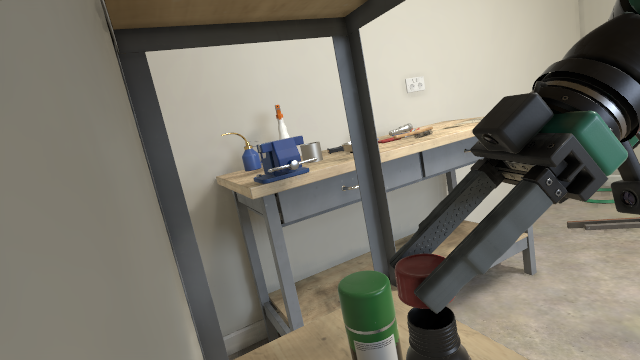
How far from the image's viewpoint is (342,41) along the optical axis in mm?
645

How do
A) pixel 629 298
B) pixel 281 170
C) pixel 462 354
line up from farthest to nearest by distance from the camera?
1. pixel 629 298
2. pixel 281 170
3. pixel 462 354

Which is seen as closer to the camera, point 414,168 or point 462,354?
point 462,354

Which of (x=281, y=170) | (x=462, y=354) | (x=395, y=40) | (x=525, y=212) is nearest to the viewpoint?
(x=525, y=212)

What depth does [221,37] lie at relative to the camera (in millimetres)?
544

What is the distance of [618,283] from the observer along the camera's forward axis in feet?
5.338

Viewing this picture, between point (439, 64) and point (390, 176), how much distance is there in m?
1.207

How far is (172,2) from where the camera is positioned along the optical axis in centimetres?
42.8

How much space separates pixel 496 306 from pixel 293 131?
132.9 cm

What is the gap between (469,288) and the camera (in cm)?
183.1

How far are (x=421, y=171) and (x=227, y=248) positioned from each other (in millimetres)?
984

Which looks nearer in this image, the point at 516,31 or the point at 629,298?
the point at 629,298

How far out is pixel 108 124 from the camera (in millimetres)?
120

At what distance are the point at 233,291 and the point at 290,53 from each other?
123.5 centimetres

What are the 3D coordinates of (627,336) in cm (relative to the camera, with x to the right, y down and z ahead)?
(119.4, 60.8, 130.5)

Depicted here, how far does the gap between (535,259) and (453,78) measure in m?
1.216

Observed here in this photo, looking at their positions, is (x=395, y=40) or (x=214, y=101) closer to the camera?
(x=214, y=101)

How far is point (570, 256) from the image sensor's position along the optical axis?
6.389 feet

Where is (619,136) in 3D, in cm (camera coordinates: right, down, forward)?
(18.6, -2.7, 20.9)

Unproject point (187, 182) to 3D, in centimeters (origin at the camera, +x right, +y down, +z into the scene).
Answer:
(-60.8, 1.1, 154.2)

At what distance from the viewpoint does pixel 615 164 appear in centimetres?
19.7

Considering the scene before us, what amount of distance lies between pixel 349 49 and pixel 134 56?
1.225ft

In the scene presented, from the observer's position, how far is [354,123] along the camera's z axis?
26.36 inches
